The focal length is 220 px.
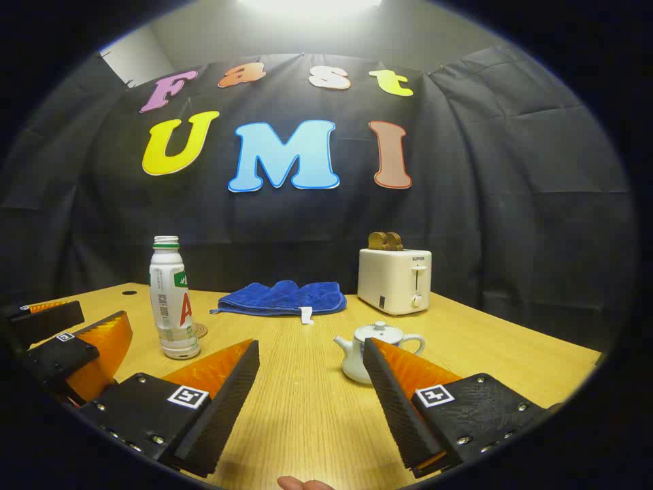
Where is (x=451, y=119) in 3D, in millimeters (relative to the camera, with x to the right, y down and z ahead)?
(582, -634, 685)

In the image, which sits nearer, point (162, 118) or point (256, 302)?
point (256, 302)

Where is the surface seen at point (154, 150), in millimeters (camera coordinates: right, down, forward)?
(-620, -408, 530)

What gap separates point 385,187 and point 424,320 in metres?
0.513

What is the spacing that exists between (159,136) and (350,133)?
74.0cm

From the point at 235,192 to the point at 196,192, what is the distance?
0.140 m

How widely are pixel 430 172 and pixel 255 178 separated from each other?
2.159 feet

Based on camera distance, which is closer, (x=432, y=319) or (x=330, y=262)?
(x=432, y=319)

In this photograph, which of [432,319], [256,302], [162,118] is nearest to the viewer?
[432,319]

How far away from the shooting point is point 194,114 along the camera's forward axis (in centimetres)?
58.6

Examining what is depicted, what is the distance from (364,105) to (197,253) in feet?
3.025

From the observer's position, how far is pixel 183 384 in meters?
0.065

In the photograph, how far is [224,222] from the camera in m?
0.622

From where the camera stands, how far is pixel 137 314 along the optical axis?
0.326 m

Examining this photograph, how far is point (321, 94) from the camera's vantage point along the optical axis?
2.330 feet

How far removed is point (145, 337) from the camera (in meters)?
0.242

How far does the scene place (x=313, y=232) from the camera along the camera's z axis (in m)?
0.673

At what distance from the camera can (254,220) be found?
0.640 metres

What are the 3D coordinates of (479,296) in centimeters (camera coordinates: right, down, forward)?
(53.1, 19.1, 58.6)

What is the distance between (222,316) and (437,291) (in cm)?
70.1

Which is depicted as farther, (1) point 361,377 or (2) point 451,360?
(2) point 451,360

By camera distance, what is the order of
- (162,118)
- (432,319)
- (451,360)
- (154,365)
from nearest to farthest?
(154,365), (451,360), (432,319), (162,118)

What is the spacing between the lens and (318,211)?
0.673 m
